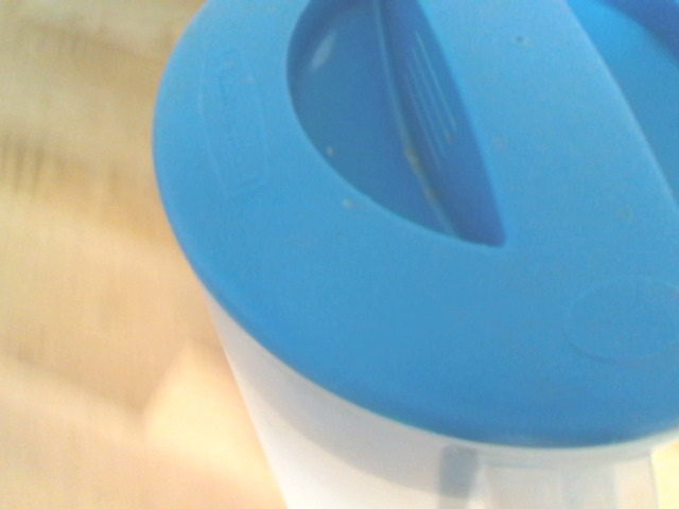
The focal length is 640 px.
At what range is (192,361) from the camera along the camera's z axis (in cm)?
36.9

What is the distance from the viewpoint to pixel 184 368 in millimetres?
368

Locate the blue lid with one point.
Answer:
[425,224]

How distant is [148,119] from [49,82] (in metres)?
0.075

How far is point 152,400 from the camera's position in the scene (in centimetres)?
36.1

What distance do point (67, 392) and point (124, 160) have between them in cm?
14.9

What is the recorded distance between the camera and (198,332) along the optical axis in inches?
14.78

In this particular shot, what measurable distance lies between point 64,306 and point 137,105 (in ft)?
0.471

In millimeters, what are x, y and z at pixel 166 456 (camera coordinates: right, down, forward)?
(-93, 108, 350)

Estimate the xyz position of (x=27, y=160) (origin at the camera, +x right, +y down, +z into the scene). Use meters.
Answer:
(-0.200, -0.061, 0.416)

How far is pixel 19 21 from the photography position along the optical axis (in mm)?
458

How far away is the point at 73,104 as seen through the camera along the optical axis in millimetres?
433

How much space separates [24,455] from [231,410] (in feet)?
0.366

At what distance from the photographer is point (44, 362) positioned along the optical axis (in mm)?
368

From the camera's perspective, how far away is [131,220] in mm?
401
